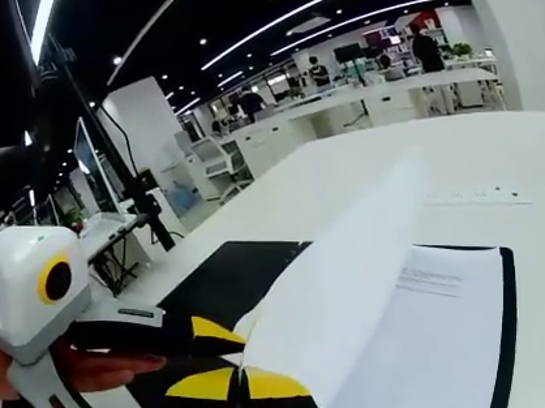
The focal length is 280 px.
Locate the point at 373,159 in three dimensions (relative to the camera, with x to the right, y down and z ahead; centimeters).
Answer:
(24.9, -11.4, 64.3)

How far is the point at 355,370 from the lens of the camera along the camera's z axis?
0.597 feet

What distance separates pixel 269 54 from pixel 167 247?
19.405 feet

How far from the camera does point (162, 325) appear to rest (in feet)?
0.553

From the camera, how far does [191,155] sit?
3483mm

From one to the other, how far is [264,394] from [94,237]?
0.648 meters

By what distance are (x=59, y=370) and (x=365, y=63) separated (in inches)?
240.53

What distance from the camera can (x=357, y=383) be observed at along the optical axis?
6.67 inches

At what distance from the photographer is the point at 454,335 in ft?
0.554

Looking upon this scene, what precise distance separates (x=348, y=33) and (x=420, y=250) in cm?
641.0

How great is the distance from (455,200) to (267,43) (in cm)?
616.4

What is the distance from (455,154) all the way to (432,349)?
1.557 feet

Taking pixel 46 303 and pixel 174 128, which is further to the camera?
pixel 174 128

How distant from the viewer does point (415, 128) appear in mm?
764

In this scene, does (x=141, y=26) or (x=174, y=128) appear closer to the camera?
(x=141, y=26)

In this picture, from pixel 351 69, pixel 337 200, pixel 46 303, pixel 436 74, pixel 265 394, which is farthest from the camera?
pixel 351 69

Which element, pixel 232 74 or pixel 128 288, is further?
pixel 232 74

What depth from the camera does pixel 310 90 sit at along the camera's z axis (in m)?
5.354

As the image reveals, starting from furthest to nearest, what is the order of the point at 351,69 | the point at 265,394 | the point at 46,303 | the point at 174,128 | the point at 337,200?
the point at 351,69
the point at 174,128
the point at 337,200
the point at 46,303
the point at 265,394

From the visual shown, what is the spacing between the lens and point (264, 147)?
110.28 inches

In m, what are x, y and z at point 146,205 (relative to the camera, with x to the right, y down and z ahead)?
(-0.321, -0.004, 0.658)

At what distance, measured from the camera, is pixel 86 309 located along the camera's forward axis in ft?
0.488

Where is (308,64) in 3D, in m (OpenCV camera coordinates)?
(0.850, -3.023, 5.389)
